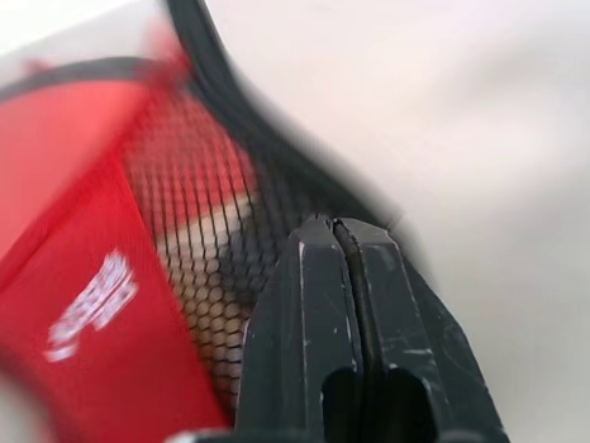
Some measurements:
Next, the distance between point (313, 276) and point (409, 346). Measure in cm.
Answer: Estimated: 1.6 centimeters.
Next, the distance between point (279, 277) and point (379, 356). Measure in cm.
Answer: Estimated: 1.9 centimeters.
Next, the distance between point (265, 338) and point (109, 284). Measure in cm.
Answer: Estimated: 13.6 centimeters.
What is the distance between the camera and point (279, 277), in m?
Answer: Roughly 0.073 meters.
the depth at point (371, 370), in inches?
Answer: Point (371, 370) sits about 2.5 inches away.
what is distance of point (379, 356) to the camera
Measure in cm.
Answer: Its depth is about 6.3 centimeters.
